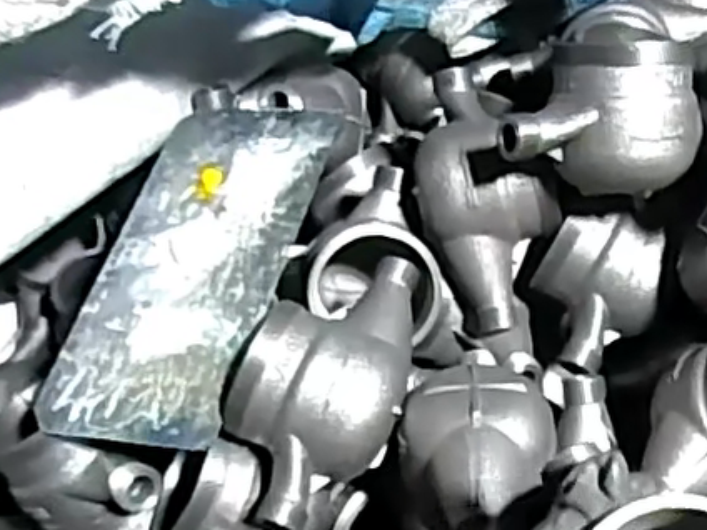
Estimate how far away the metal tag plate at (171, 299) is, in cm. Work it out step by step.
Edge pixels: (250, 109), (115, 440)
Actual size ≈ 21.5 cm
Apparent size = √((250 - 115)² + (440 - 109)²) = 357 px
Focal length ≈ 980 px
Depth = focal length · actual size / apparent size = 980 · 21.5 / 357 = 59.0 cm
